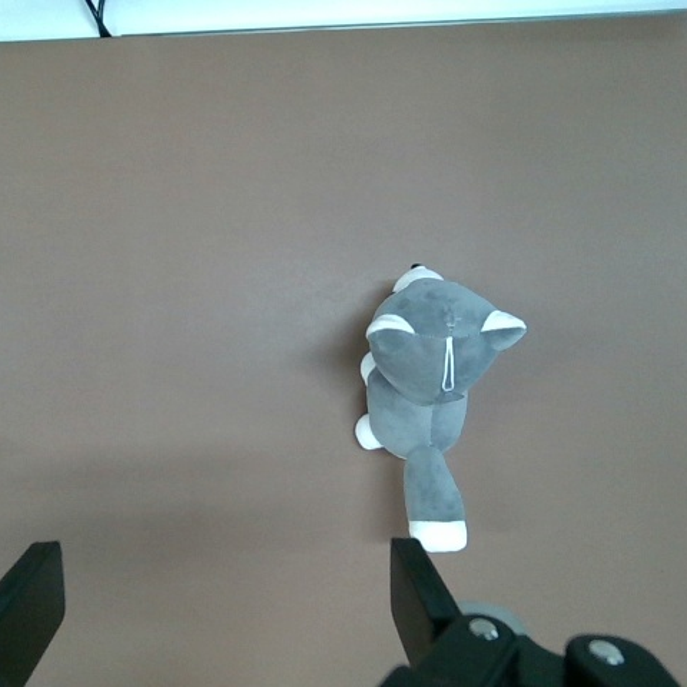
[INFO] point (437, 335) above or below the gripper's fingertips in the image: Above.
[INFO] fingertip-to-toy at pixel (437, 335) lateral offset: 16.3 cm right.
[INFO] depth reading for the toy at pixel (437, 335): 47.7 cm.
